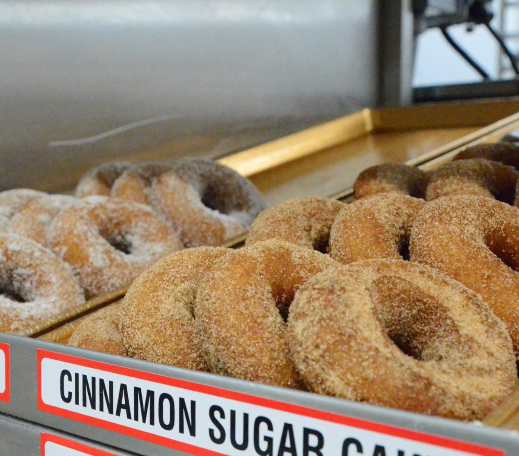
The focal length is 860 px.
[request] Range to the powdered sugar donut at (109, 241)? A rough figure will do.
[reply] 0.59 meters
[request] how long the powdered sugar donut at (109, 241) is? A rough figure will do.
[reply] 0.09 meters
